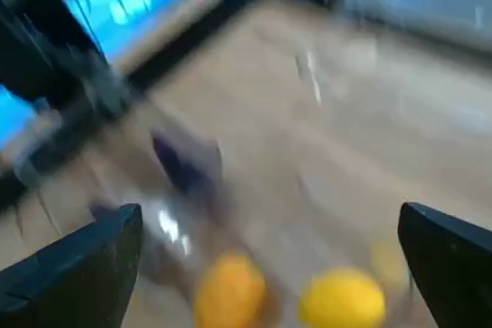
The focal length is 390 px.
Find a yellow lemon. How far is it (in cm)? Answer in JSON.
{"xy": [343, 309], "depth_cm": 29.3}
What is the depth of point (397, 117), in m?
0.432
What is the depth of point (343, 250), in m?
0.367
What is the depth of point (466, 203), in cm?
35.2
